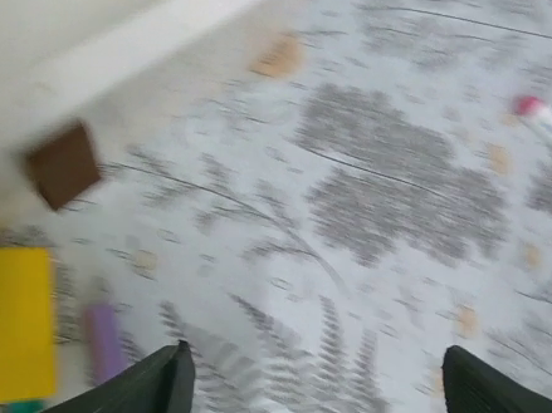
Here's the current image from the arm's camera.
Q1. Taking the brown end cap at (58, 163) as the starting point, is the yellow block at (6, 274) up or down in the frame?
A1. down

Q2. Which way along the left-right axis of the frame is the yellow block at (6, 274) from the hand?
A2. left

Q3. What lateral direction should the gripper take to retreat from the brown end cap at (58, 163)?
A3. right

